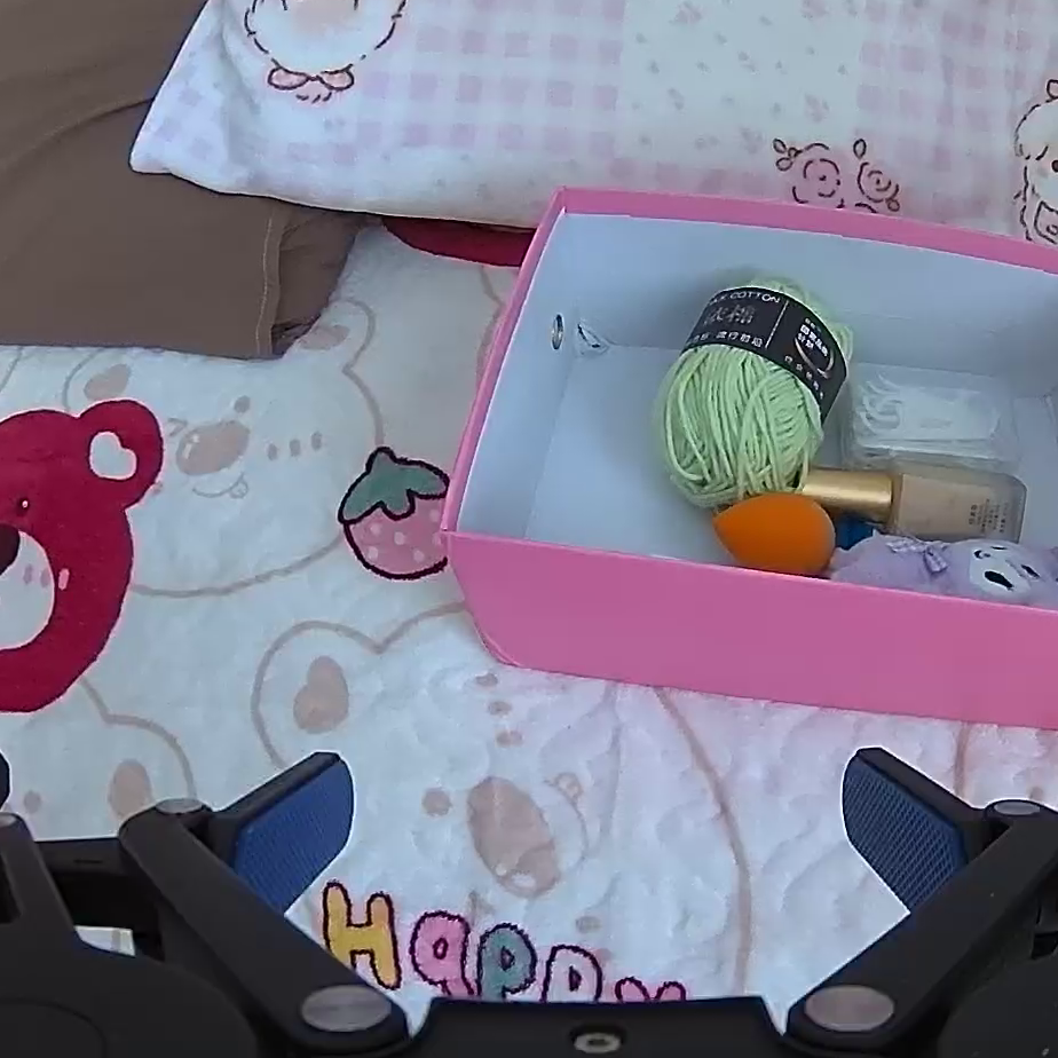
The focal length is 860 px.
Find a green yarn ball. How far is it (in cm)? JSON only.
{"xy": [749, 413], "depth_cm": 35.5}
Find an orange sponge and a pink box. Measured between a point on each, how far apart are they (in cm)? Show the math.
Orange sponge: at (772, 534), depth ≈ 35.8 cm
Pink box: at (789, 648), depth ≈ 31.7 cm
Difference across the image ≈ 4.5 cm
Depth difference = 35.8 - 31.7 = 4.1 cm
Straight-line distance = √(difference across the image² + depth difference²) = √(4.5² + 4.1²) = 6.1 cm
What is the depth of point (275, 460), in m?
0.451
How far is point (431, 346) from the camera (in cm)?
47.9
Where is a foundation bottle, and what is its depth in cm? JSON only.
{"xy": [938, 499], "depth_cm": 36.7}
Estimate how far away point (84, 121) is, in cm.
43.4
